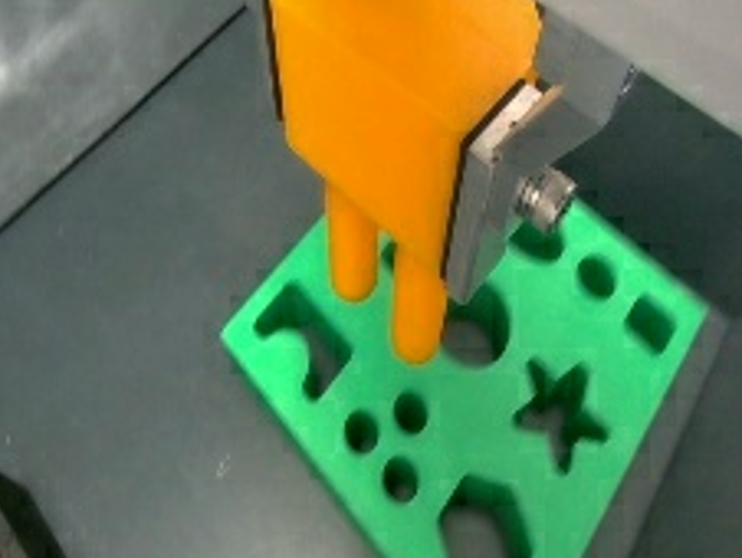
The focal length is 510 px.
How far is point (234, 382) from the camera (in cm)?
38.3
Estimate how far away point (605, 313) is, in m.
0.339
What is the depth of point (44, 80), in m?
0.458
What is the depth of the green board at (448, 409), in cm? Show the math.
Physical span ≈ 23.2 cm
Edge pixels: (358, 519), (602, 223)
Apparent span = √((602 − 358)² + (519 − 223)²) = 384 px
Distance from the camera = focal length × physical span / apparent span = 510 × 23.2 / 384 = 30.8 cm
